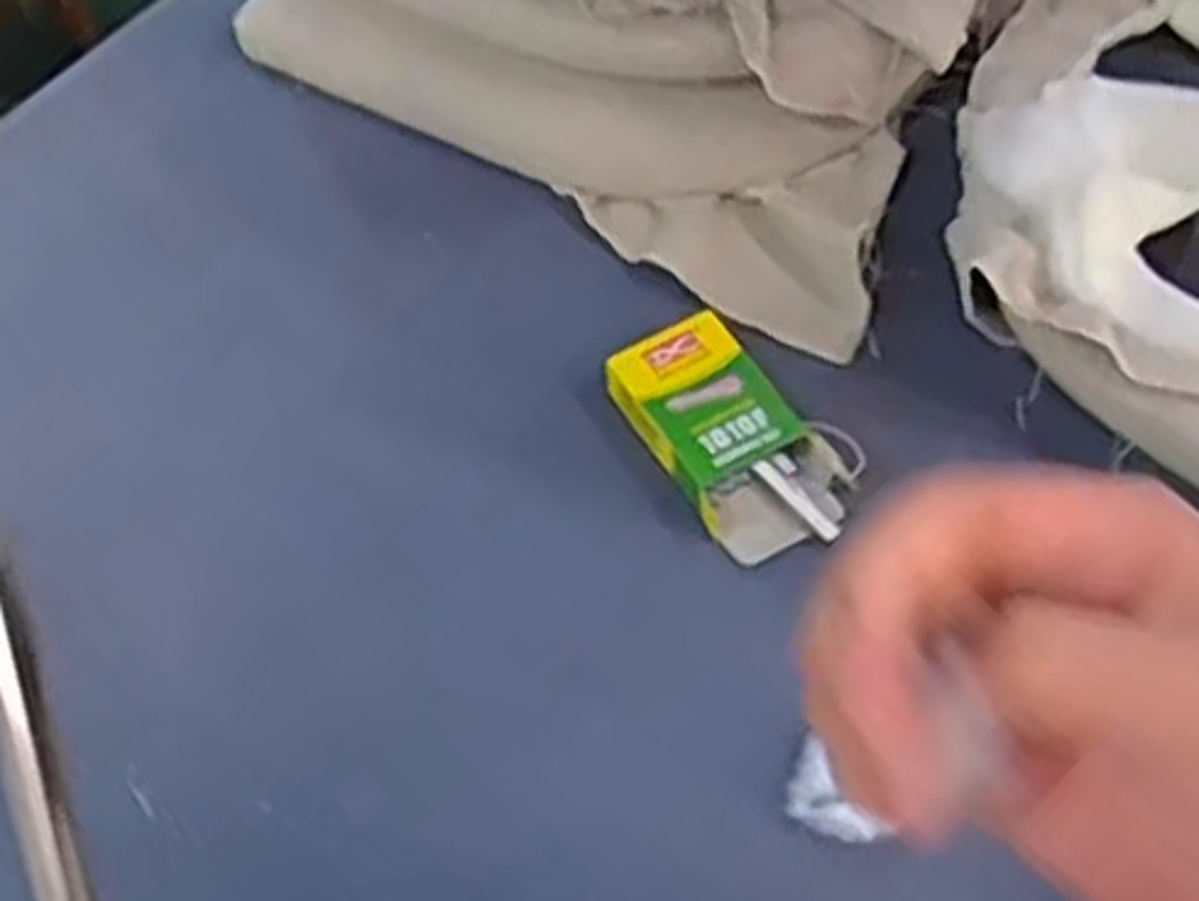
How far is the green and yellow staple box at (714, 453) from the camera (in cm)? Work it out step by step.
Edge pixels: (668, 325), (826, 543)
Real size ≈ 16.3 cm
Apparent size = √((826 - 668)² + (543 - 325)²) = 269 px
Focal length ≈ 1520 px
Distance = focal length · real size / apparent size = 1520 · 16.3 / 269 = 92.1 cm
